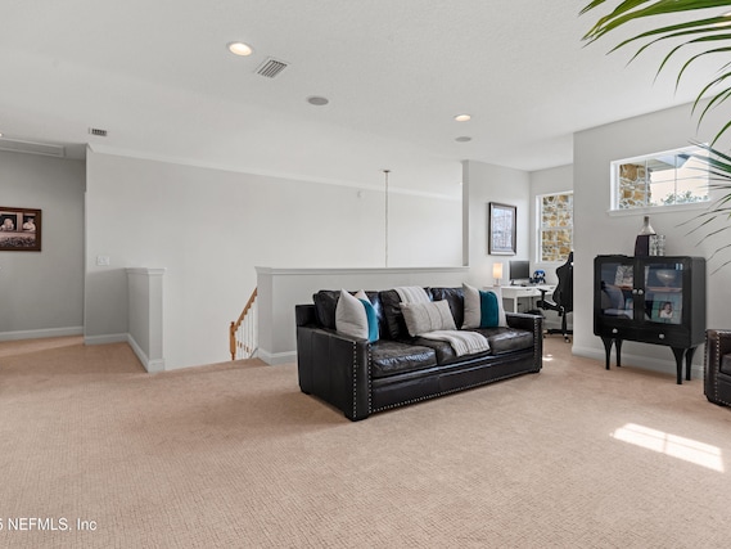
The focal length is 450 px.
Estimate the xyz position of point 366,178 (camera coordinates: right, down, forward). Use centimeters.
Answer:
(2, -162, 748)

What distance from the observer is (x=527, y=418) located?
3.15 meters

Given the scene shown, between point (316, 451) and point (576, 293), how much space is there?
12.6 ft

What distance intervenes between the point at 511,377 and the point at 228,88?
11.8ft

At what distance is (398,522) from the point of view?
199 cm

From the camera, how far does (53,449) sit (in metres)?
2.68

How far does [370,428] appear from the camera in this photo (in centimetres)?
298

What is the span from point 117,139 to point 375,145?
10.1 feet

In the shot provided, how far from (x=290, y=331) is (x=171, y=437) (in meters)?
2.10

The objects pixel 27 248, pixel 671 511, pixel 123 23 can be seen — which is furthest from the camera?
pixel 27 248

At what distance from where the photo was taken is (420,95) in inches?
158

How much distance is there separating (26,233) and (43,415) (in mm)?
4027

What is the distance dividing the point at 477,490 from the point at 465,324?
7.16ft

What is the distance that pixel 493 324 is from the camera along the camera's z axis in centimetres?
429

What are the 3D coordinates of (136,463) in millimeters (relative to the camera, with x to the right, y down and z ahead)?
(-1280, 1057, 2504)

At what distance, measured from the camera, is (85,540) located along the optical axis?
1882 millimetres

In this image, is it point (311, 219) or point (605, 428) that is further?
point (311, 219)

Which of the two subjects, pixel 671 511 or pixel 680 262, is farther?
pixel 680 262

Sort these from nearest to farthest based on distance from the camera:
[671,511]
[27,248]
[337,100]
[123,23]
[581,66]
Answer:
[671,511] < [123,23] < [581,66] < [337,100] < [27,248]

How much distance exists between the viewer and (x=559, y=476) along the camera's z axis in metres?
2.35

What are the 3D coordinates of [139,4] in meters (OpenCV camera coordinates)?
(-1.35, -1.62, 2.68)

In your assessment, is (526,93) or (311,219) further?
(311,219)

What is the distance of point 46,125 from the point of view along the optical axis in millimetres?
4808
